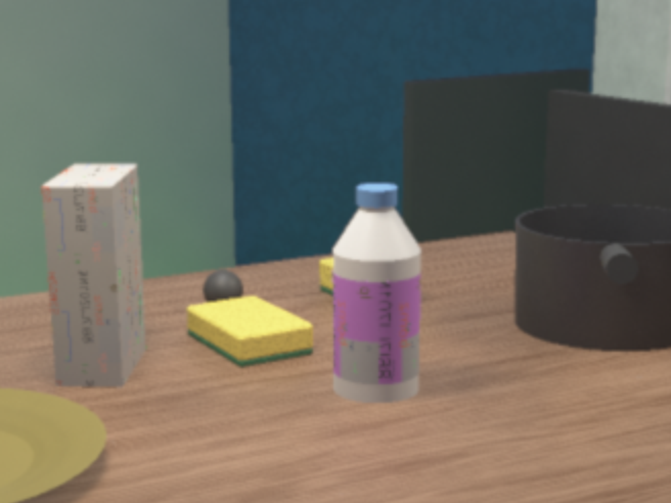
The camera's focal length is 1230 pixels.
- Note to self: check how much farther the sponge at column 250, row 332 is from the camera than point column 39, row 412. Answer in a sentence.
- Compared with point column 39, row 412, the sponge at column 250, row 332 is farther from the lens by 143 mm.
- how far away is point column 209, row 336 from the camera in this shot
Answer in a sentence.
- Point column 209, row 336 appears at a camera distance of 1077 mm.
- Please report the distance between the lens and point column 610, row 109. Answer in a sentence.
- Point column 610, row 109 appears at a camera distance of 1438 mm.
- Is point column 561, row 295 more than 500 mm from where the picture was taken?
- Yes
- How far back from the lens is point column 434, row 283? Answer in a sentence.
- In this image, the depth of point column 434, row 283 is roughly 1299 mm.
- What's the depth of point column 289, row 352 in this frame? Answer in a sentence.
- The distance between the lens and point column 289, row 352 is 1053 mm.
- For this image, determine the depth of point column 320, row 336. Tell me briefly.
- Point column 320, row 336 is at a depth of 1119 mm.
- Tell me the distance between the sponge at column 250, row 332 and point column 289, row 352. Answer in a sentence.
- The Euclidean distance from the sponge at column 250, row 332 to point column 289, row 352 measures 40 mm.
